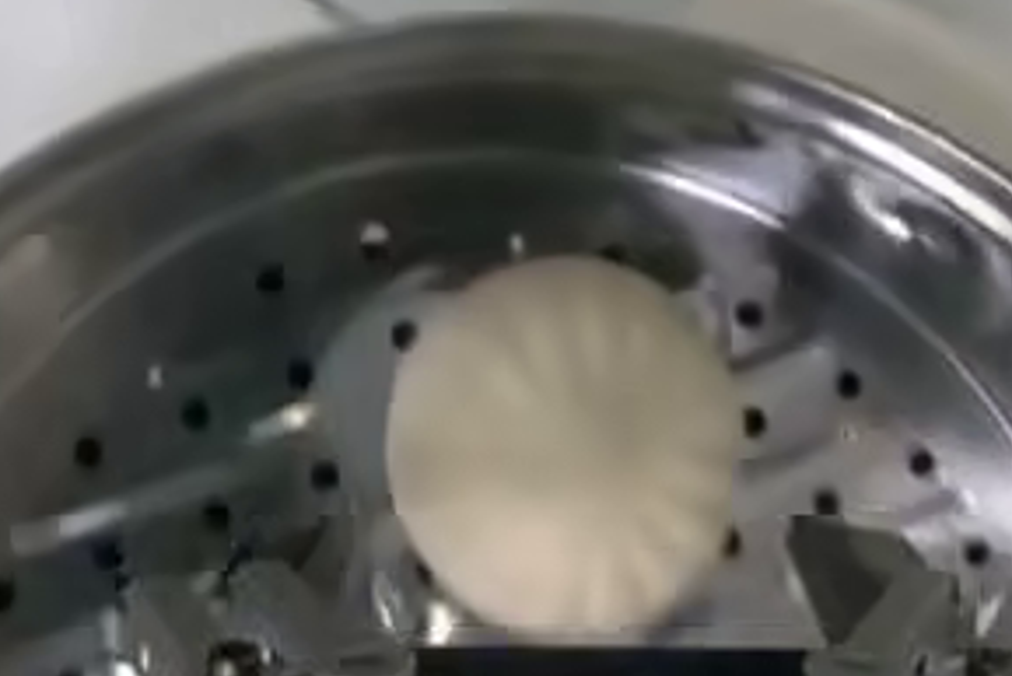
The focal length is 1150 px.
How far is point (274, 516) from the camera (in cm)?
25.0
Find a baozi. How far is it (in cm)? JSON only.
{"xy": [562, 443], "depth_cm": 21.7}
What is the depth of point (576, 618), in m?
0.222
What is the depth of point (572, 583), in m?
0.219
